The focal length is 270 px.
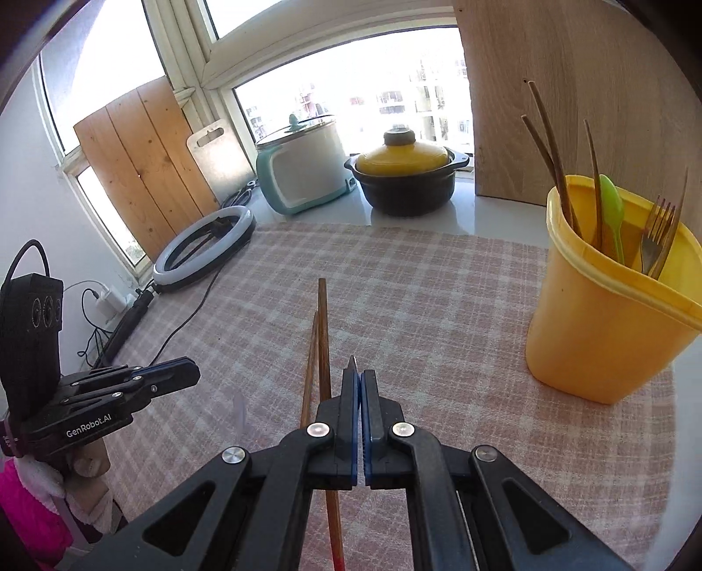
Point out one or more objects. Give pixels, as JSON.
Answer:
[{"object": "yellow utensil cup", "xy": [601, 307]}]

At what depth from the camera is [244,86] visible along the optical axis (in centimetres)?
50.9

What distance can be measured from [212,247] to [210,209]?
0.29 meters

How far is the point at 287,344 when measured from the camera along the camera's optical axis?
285mm

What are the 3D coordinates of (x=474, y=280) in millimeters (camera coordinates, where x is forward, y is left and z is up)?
(278, -134, 28)

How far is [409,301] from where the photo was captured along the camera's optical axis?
28.2 centimetres

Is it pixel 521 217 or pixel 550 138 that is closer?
pixel 550 138

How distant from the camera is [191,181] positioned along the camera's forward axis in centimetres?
54.2

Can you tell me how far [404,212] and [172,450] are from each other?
445mm

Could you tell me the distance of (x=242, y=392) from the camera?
0.26 metres

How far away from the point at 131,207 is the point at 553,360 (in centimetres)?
75.1

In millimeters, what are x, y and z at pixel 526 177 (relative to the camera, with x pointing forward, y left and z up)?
(329, -274, 203)

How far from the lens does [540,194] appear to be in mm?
334

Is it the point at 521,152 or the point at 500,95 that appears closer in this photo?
the point at 500,95

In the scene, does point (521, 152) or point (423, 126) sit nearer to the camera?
point (521, 152)

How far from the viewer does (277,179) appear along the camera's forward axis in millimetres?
414

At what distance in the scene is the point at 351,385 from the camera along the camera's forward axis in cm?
10.7

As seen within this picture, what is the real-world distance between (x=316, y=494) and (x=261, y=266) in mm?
325
